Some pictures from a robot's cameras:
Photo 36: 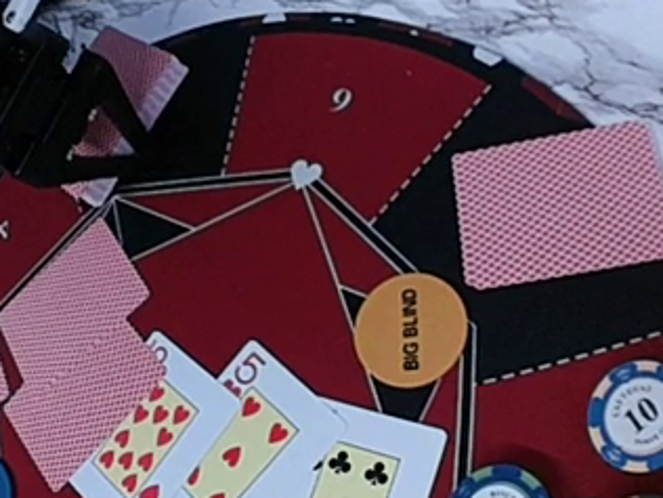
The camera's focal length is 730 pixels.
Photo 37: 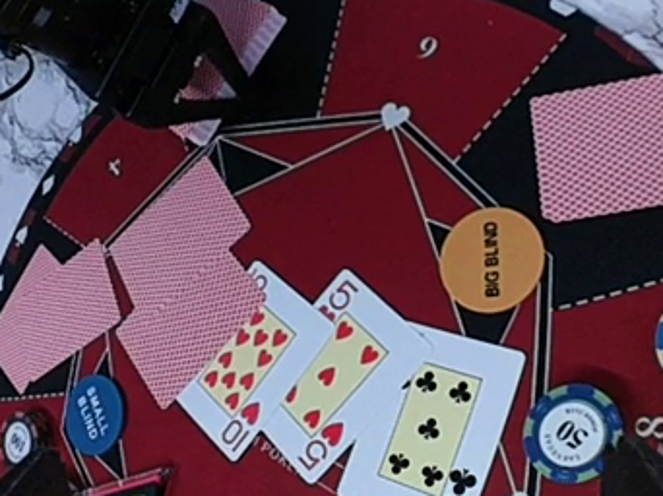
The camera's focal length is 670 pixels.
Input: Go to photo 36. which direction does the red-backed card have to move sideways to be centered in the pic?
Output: left
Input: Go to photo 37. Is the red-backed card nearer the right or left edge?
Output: right
